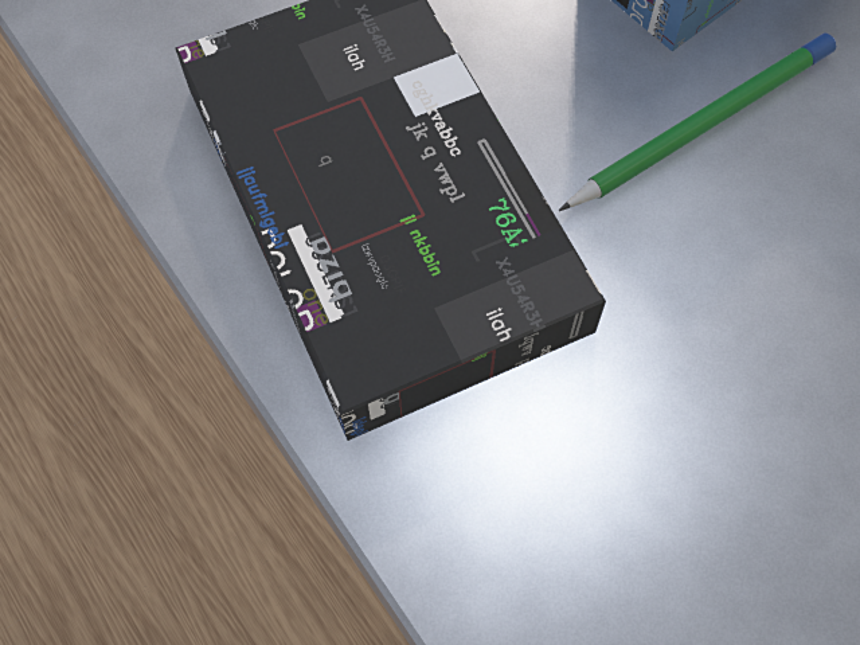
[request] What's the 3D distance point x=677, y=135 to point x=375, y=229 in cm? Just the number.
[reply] 11.1
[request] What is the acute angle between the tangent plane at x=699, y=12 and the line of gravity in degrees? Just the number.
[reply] 0
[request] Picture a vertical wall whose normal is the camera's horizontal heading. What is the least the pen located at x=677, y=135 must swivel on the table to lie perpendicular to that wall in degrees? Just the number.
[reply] 56
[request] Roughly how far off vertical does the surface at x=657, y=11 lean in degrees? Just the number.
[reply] 0
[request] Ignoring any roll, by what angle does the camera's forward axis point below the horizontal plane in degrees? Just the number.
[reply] 65
